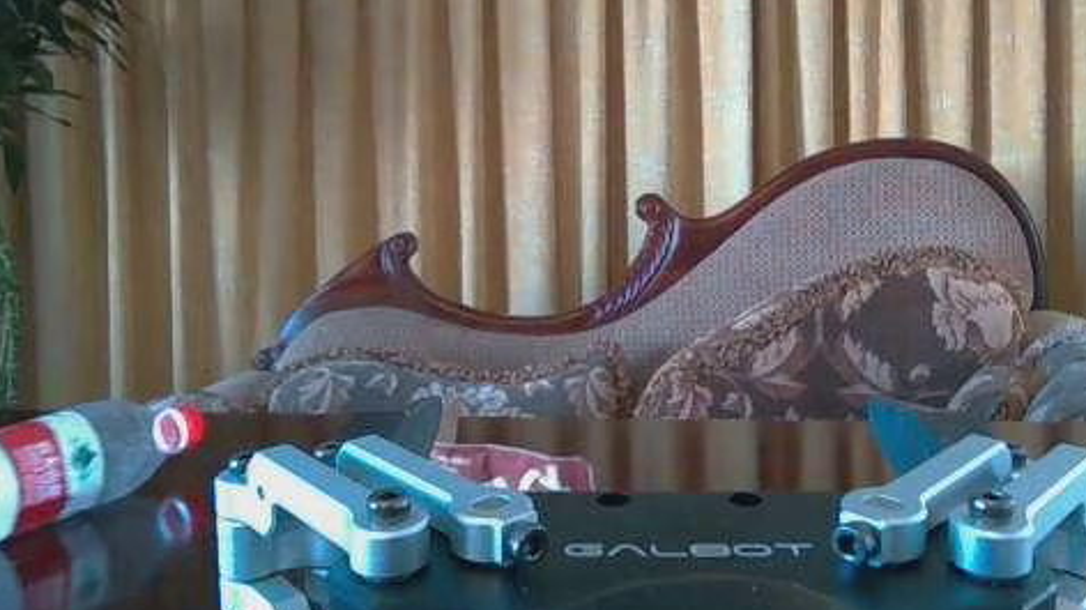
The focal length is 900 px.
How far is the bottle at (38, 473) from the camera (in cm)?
53.7
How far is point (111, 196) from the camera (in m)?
2.62
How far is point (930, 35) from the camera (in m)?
2.42
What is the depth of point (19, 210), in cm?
260.5
